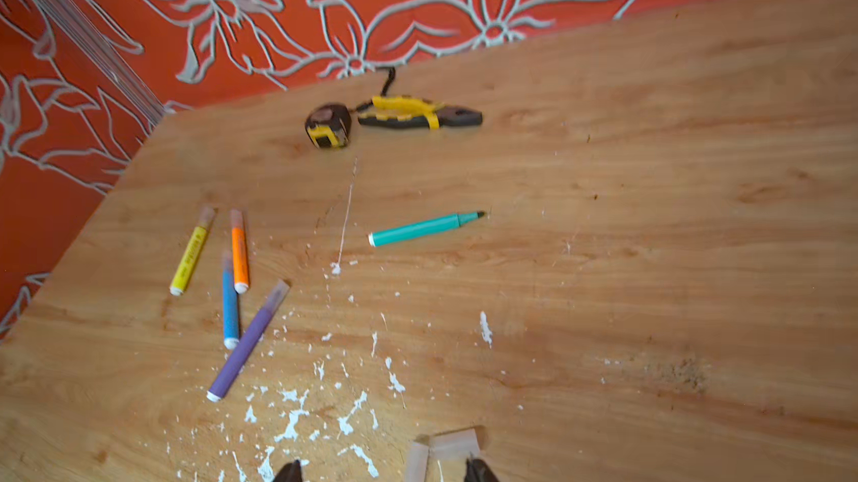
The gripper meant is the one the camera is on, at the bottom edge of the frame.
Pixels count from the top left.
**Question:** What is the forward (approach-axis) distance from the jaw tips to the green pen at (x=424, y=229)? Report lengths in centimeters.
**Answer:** roughly 28.6 centimeters

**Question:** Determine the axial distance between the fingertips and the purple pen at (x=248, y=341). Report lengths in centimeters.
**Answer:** roughly 24.0 centimeters

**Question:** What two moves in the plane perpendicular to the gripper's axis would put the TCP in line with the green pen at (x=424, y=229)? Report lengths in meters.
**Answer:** 0.048 meters to the right, 0.029 meters down

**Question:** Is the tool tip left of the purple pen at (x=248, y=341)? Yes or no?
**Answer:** no

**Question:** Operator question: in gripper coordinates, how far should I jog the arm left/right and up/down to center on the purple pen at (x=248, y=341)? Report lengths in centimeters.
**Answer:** 14.1 centimeters to the left, 13.0 centimeters down

